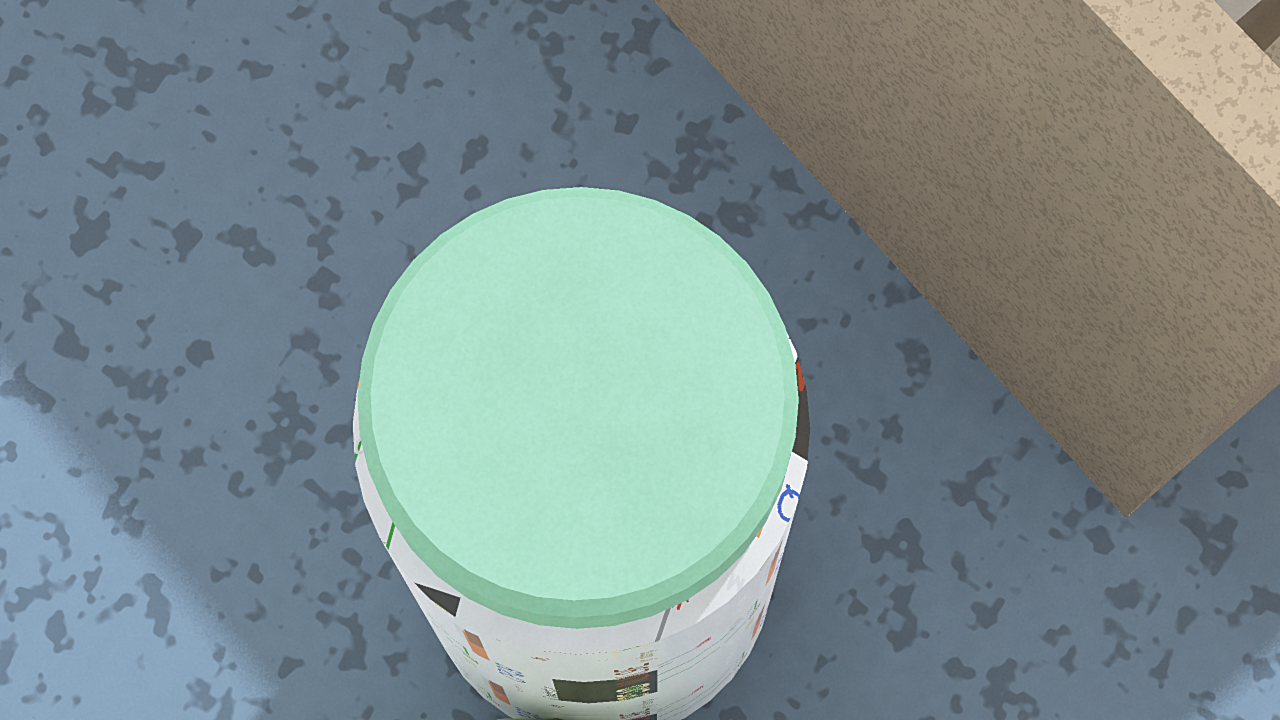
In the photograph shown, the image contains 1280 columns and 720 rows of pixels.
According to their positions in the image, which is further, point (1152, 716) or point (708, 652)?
point (1152, 716)

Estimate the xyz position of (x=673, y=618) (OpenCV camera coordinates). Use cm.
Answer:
(0.5, 3.6, 37.2)

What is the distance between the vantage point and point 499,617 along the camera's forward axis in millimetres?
372

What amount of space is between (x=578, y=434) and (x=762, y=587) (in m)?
0.060

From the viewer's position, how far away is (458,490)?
1.175 ft

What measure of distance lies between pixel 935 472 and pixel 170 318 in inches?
5.97

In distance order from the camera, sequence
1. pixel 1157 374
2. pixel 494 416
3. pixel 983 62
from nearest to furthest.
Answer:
pixel 494 416, pixel 983 62, pixel 1157 374

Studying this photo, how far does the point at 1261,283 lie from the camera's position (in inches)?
14.55

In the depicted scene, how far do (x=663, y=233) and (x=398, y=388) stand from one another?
42 mm

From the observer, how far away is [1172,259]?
392 millimetres

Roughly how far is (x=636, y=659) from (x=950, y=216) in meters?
0.120

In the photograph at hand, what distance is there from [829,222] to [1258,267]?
0.164 m

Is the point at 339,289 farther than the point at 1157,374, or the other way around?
the point at 339,289

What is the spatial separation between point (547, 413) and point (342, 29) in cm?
19.3

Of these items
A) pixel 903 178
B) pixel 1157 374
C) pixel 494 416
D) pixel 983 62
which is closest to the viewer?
pixel 494 416

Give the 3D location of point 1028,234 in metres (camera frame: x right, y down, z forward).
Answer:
(0.064, -0.021, 0.439)

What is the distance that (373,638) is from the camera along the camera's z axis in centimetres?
50.4

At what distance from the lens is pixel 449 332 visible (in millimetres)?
363

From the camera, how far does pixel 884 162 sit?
47.9 cm

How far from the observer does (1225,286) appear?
382mm

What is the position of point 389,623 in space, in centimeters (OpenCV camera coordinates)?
(-4.8, 5.0, 50.5)

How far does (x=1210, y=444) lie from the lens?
1.680 feet
